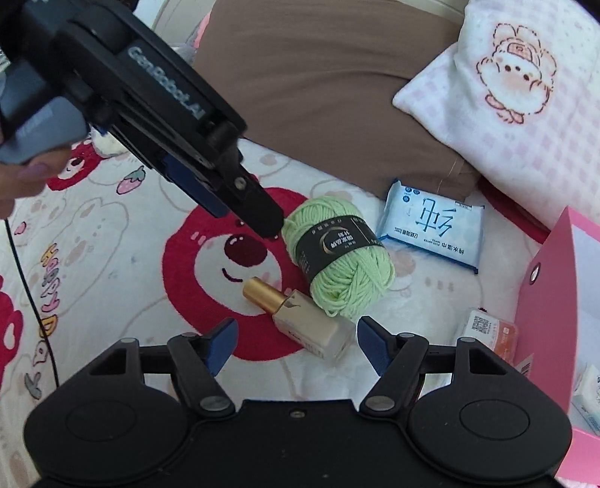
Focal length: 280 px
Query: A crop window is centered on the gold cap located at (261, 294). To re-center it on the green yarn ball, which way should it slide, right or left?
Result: Right.
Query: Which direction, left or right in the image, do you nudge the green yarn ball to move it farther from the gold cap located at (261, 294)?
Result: Right.
